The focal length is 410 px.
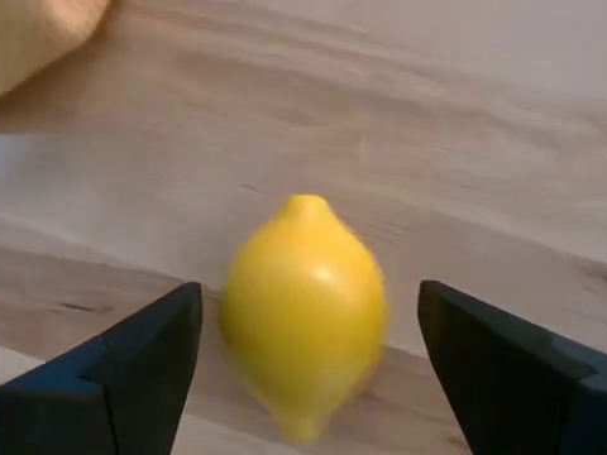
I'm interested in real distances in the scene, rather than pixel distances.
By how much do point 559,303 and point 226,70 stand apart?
124 mm

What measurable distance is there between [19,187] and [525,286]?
0.167 metres

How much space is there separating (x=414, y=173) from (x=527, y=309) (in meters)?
0.054

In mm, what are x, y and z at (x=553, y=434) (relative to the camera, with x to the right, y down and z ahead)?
(38, 31, 64)

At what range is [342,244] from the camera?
11.0cm

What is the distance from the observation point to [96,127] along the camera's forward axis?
131 millimetres

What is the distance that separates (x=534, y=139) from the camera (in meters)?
0.125

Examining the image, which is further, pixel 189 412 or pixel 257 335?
pixel 189 412

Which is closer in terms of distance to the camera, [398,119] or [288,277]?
[288,277]

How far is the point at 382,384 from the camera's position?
0.134 meters

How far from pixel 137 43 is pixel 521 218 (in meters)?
0.130

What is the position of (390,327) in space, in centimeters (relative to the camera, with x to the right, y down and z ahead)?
(2.7, 3.2, 13.2)

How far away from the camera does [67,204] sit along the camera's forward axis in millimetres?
134

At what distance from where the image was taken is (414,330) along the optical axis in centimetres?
13.2

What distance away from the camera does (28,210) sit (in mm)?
135

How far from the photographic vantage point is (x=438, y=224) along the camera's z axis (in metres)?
0.129

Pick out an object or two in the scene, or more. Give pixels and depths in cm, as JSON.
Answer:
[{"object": "yellow lemon", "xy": [304, 310], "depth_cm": 10.0}]
